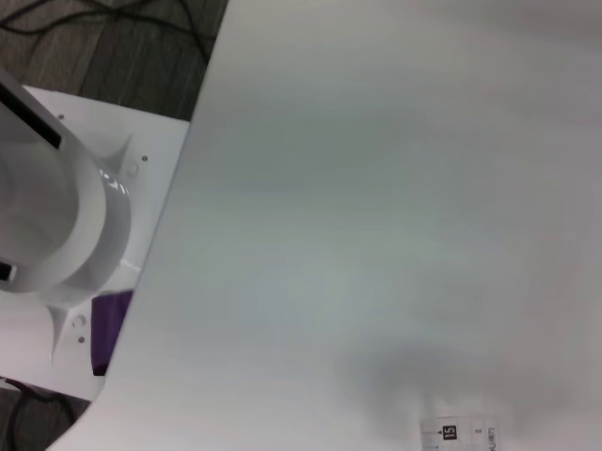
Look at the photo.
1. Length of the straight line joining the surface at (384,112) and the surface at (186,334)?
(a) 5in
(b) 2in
a
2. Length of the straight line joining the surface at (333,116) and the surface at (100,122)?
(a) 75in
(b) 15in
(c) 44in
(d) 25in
d
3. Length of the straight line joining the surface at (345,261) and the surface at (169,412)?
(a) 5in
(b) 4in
b
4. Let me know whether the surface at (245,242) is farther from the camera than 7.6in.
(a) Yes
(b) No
a
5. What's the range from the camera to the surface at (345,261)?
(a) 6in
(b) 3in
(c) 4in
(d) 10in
d
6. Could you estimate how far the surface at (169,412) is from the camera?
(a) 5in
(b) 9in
b
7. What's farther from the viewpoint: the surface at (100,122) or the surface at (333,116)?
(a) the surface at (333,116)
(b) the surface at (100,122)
b
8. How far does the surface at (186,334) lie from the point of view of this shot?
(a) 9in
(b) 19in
a
